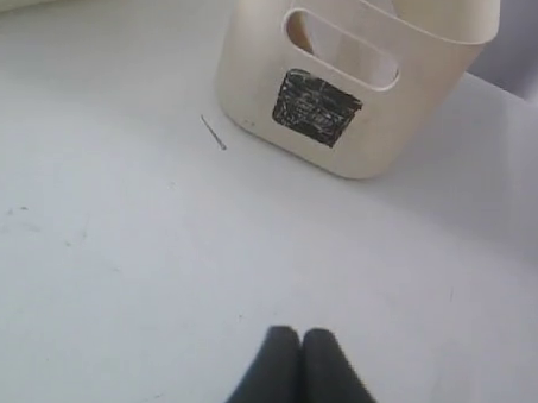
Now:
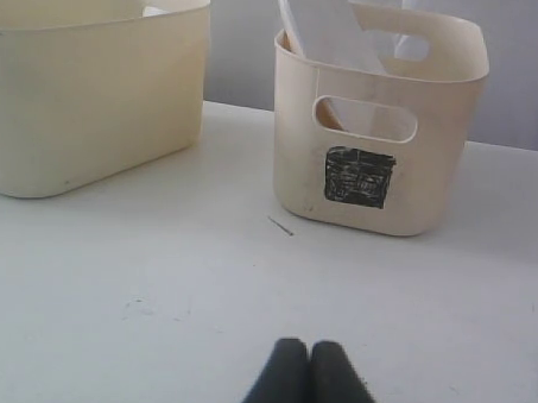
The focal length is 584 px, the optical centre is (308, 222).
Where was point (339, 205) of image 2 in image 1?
[285, 129]
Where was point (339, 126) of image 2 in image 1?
[309, 48]
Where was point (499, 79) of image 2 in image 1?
hidden
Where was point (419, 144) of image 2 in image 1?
[394, 96]
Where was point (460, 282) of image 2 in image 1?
[390, 249]
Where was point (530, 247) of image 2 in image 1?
[468, 218]
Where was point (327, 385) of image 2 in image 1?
on the gripper
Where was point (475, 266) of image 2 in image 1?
[409, 232]
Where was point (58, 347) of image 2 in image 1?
out of view
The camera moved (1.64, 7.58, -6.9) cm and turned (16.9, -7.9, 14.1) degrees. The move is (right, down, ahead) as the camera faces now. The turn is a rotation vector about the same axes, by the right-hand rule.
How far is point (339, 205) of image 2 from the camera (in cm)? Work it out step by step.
In image 1: (285, 129)
Lens distortion: small
With the camera's turn undone = (285, 129) rotated by (-16.9, 7.9, -14.1) degrees = (365, 299)
Disparity in y = 299 - 205 = 94 px
Pixels from centre = 299 - 222 = 77 px
Depth = (focal length · move down - pixels from centre · move ahead) / disparity = (584 · 7.58 - 77 · (-6.9)) / 94 = (4426.72 - (-531.3)) / 94 = 4958.02 / 94 = 52.7 cm
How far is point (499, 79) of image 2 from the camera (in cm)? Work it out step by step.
In image 1: hidden, so can't triangulate
Estimated depth ≈ 77.4 cm
